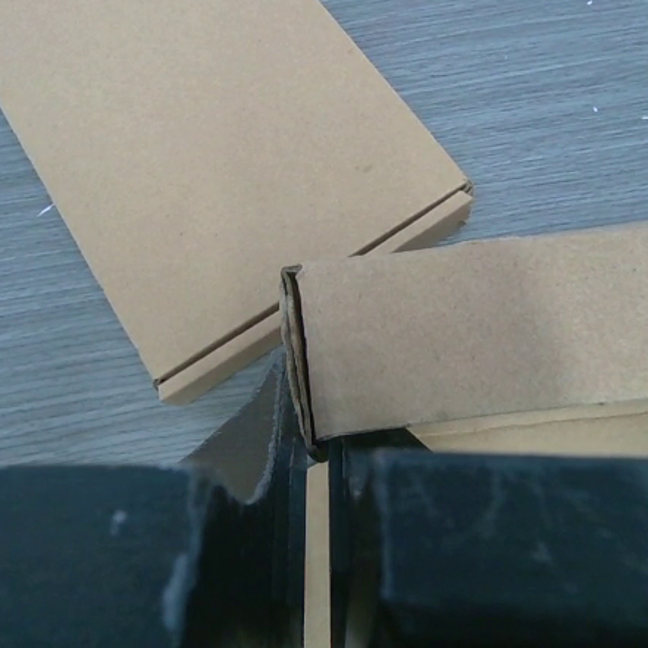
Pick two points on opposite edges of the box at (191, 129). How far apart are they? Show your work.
Actual size ≈ 13.0 cm
Endpoints: (56, 205), (352, 41)
Size in pixels = √((352 − 56)² + (205 − 41)²) = 338 px
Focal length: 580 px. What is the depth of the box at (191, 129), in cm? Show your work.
Distance = focal length × actual size / size in pixels = 580 × 13.0 / 338 = 22.3 cm
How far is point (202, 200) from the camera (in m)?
0.21
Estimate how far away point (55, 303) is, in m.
0.23
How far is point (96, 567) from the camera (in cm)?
3.0
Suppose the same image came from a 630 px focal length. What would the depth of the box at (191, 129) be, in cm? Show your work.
Distance = focal length × actual size / size in pixels = 630 × 13.0 / 338 = 24.2 cm
